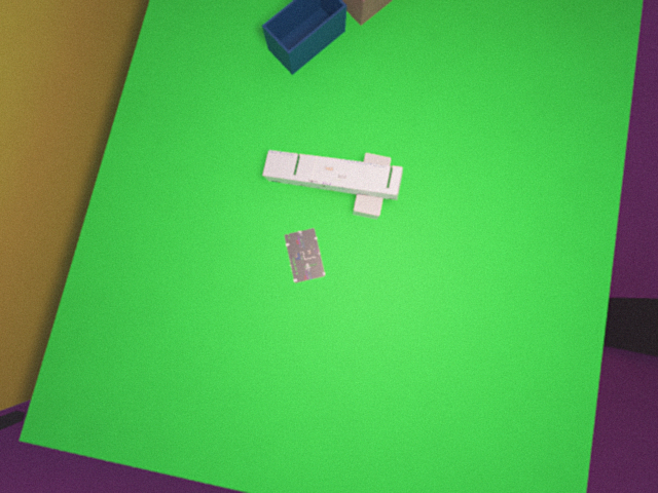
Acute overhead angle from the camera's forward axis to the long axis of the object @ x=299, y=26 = 49°
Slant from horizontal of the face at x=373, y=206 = 0°
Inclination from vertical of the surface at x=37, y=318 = 0°
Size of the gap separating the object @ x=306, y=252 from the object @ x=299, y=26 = 28.5 cm
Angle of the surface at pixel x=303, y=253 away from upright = 90°
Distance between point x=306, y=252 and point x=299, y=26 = 41.9 cm
